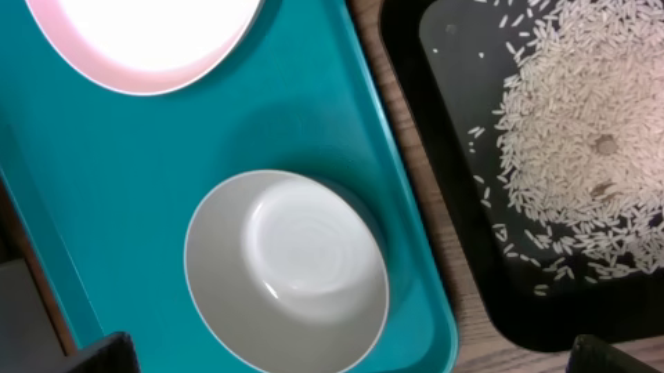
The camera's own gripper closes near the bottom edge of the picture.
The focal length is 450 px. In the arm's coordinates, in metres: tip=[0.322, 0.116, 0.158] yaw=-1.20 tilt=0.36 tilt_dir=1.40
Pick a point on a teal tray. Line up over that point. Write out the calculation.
Teal tray: at (112, 159)
Where the gripper would land: (440, 194)
Gap right in the picture ≈ -0.234 m
Gap up in the picture ≈ 0.003 m
Picture right, in the arm's axes = (cos(yaw), sin(yaw)) = (cos(-1.20), sin(-1.20)) = (0.362, -0.932)
Picture up, in the arm's axes = (-sin(yaw), cos(yaw)) = (0.932, 0.362)
Move = gap right × picture right + gap up × picture up = -0.234 × (0.362, -0.932) + 0.003 × (0.932, 0.362) = (-0.082, 0.219) m
Goal = tip + move = (0.322, 0.116) + (-0.082, 0.219) = (0.240, 0.335) m
Length of the move = √((-0.082)² + 0.219²) = 0.234 m
Lined up before moving (within 0.02 m)? 0.234 ≥ 0.02, so no
